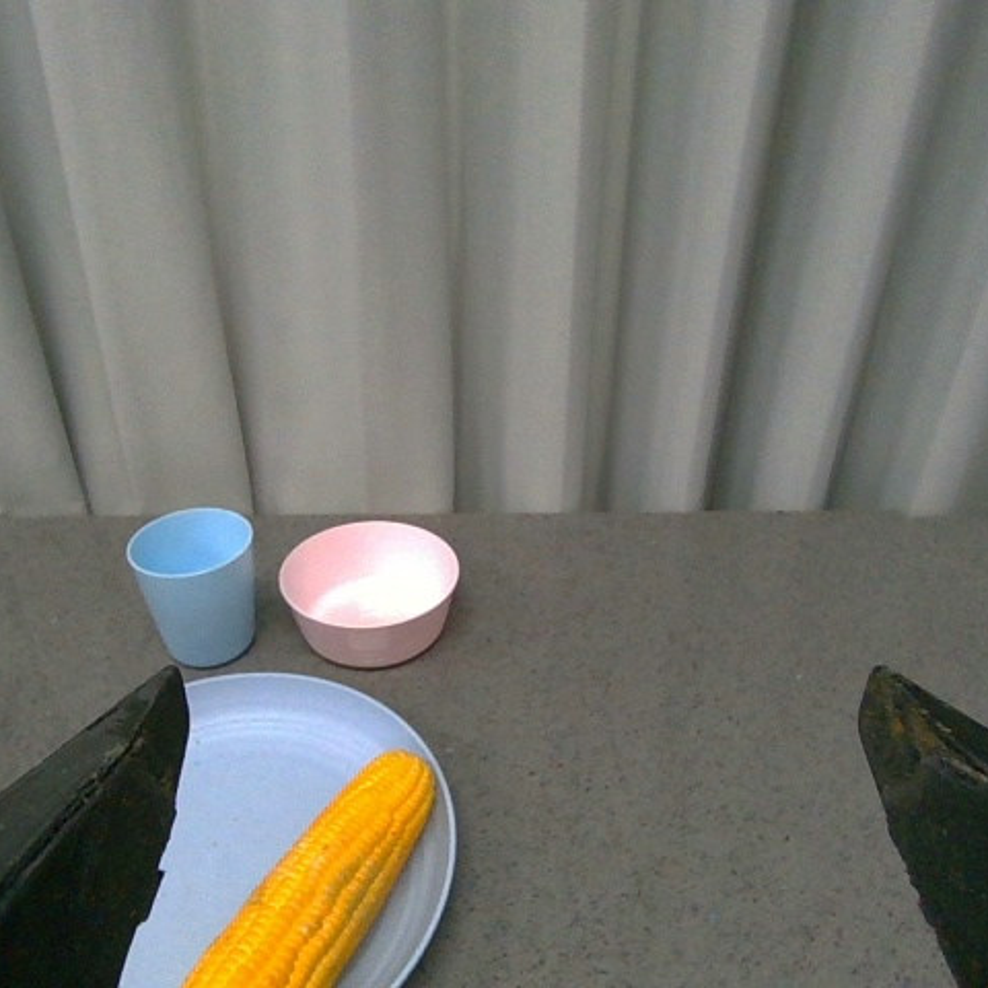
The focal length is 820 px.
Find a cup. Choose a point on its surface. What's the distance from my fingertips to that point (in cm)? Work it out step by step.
Where the fingertips would meet: at (505, 687), depth ≈ 10.0 cm
Cup: at (190, 587), depth ≈ 50.0 cm
Forward = object depth − fingertip depth = 50.0 − 10.0 = 40.0 cm
Right of the fingertips ≈ -16.1 cm
Down from the fingertips ≈ 2.9 cm
Distance = √(forward² + right² + down²) = √(40.0² + (-16.1)² + 2.9²) = 43.2 cm
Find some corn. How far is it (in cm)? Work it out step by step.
Position in the image: (322, 875)
Edge pixels: (285, 858), (369, 927)
Apparent size = √((369 − 285)² + (927 − 858)²) = 109 px
True size ≈ 4.6 cm
Depth = focal length × true size / apparent size = 820 × 4.6 / 109 = 34.6 cm
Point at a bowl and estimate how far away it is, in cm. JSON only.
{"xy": [369, 589], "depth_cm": 60.7}
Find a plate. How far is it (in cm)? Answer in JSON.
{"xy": [245, 764], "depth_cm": 45.9}
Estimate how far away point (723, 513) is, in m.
0.705
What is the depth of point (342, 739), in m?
0.464
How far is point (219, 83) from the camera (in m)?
0.547
